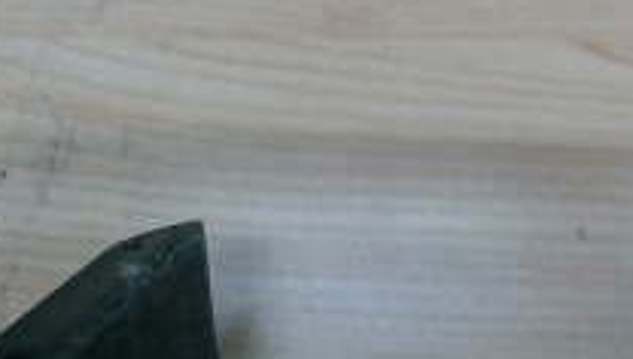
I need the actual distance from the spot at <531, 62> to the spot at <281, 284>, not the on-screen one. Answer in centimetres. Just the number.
6.1
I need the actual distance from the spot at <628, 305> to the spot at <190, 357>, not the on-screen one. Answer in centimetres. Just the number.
6.5
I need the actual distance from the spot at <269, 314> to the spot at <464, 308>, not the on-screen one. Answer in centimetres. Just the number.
3.1
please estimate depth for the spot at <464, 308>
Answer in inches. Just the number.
3.9
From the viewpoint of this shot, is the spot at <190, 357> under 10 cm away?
yes
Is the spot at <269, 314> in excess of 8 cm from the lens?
yes
